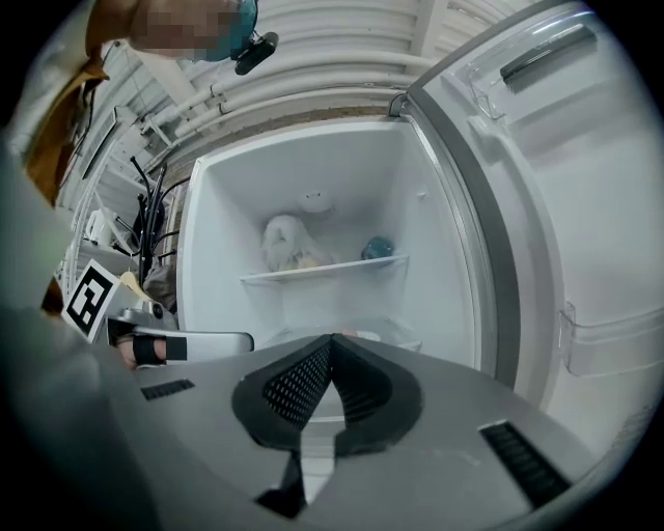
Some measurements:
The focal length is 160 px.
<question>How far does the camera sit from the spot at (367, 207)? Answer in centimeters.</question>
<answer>50.2 centimeters</answer>
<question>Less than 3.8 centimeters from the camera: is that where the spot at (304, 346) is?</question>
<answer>nope</answer>
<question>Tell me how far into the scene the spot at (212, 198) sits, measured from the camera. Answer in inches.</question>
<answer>10.7 inches</answer>
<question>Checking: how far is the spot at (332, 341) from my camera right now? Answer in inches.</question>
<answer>3.9 inches</answer>
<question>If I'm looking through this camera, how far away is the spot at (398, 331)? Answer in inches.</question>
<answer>17.3 inches</answer>
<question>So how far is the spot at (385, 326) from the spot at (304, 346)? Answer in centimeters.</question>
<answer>50.6 centimeters</answer>
